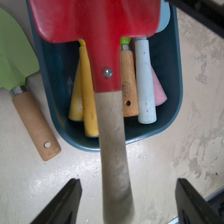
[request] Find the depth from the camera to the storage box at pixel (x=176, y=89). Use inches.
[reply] 7.5 in
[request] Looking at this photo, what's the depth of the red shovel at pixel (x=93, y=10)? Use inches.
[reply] 2.8 in
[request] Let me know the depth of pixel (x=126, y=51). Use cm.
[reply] 18.3 cm
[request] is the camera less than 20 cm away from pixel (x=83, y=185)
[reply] no
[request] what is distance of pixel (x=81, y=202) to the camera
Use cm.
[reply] 23.8 cm
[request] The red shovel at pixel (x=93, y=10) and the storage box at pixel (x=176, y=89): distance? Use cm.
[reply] 15.4 cm
